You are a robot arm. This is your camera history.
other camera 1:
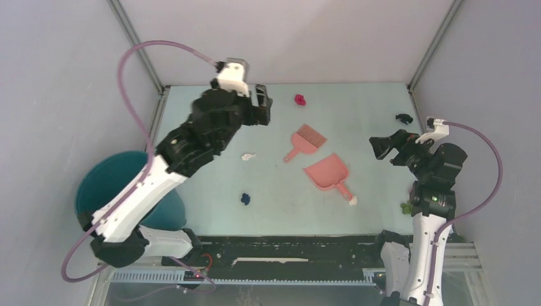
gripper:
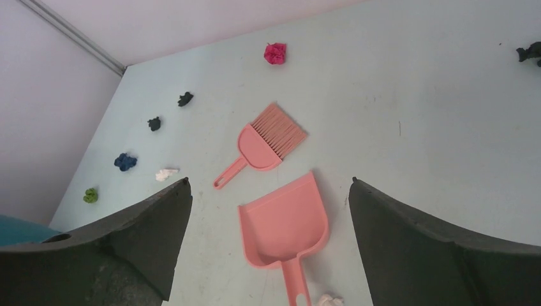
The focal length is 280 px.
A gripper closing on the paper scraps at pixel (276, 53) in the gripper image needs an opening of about 4.7 cm.
